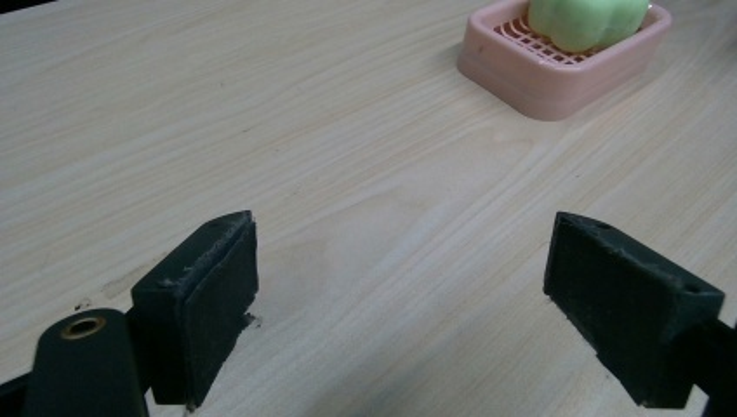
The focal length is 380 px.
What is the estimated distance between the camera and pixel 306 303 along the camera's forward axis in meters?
0.156

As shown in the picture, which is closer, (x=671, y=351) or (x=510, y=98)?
(x=671, y=351)

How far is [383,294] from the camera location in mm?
158

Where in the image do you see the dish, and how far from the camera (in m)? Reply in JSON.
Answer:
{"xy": [557, 79], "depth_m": 0.208}

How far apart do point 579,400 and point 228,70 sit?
266 millimetres

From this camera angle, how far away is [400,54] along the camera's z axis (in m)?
0.269

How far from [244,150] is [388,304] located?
11.9cm

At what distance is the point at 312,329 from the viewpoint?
0.489ft

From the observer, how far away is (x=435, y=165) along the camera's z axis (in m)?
0.203

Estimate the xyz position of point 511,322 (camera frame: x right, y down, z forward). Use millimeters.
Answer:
(59, 46, 151)

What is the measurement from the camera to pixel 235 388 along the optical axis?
0.136m

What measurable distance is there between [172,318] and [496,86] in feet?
0.753

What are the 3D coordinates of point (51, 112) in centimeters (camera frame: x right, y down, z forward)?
(-19.2, -5.8, 22.7)

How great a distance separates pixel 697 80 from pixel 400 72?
0.660 ft

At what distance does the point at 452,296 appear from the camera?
15.8cm

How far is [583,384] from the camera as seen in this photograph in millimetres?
137

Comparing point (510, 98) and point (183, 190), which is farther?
point (510, 98)

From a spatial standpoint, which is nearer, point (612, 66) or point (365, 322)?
point (365, 322)
